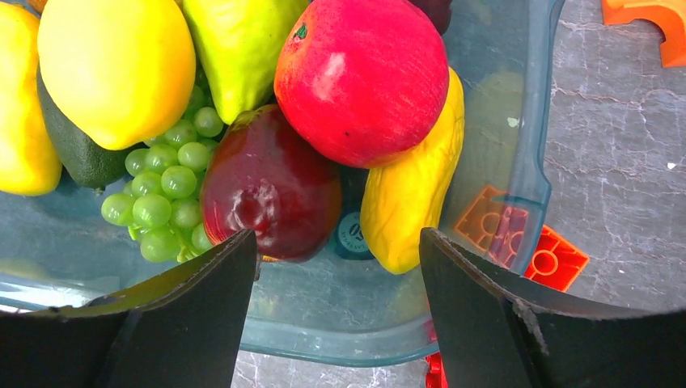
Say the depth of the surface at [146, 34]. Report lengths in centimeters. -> 16.2 centimeters.
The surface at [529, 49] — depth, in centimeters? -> 22.4 centimeters.
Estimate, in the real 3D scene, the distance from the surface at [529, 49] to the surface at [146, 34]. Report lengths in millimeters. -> 223 millimeters.
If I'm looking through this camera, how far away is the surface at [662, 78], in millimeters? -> 221 millimeters.
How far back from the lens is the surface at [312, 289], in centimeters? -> 22.8 centimeters.
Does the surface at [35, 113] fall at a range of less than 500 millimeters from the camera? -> Yep.
